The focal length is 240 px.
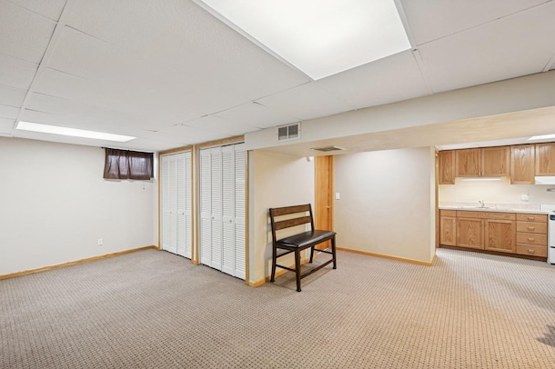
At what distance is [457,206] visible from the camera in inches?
220

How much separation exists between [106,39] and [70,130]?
2.95 meters

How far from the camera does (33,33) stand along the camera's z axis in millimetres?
1256

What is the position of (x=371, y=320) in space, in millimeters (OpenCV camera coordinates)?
(1015, 1465, 2605)

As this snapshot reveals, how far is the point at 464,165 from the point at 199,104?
5655mm

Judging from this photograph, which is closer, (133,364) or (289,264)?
(133,364)

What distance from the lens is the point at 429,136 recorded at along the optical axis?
265 centimetres

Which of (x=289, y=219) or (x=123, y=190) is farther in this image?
(x=123, y=190)

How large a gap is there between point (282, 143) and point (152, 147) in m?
3.15

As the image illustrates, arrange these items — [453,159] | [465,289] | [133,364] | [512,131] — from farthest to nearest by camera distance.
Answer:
[453,159]
[465,289]
[512,131]
[133,364]

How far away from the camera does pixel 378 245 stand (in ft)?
15.8

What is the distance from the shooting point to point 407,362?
1.98m

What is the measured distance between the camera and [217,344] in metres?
2.24

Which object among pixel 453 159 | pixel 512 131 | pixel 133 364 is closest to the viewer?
pixel 133 364

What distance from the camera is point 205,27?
3.97 ft

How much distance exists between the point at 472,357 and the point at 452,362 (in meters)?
0.21

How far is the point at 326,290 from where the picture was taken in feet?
10.9

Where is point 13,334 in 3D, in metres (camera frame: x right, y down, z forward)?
(-2.64, 1.50, 2.43)

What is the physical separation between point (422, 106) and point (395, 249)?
3297 millimetres

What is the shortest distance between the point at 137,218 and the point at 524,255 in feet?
25.9

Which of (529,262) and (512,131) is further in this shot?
(529,262)

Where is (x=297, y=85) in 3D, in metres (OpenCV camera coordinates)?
(0.16, -0.78, 1.92)

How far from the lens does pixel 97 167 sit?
4.84m
